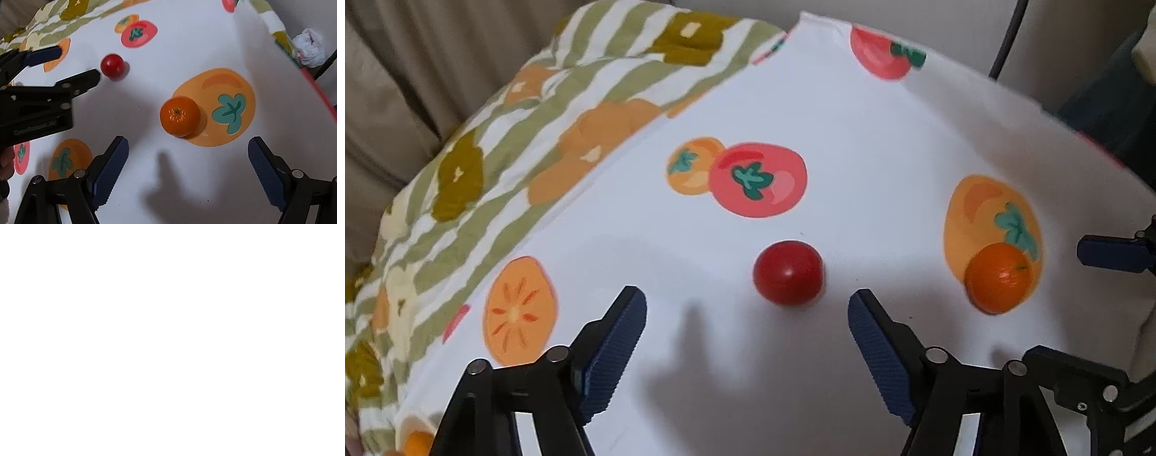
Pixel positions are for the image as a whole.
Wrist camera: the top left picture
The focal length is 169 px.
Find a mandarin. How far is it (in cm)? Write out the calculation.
Position in the image: (180, 116)
Edge pixels: (178, 96), (184, 138)
Span in the image = sqrt((184 - 178)^2 + (138 - 96)^2) = 42 px
True span ≈ 3.8 cm
Distance from the camera = focal length * true span / span in the image = 169 * 3.8 / 42 = 15.3 cm
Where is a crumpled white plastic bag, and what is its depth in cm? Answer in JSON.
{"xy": [310, 47], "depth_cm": 48.2}
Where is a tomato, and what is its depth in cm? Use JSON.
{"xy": [112, 67], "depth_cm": 19.0}
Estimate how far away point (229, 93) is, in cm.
17.4
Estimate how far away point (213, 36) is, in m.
0.21
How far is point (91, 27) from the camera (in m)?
0.28
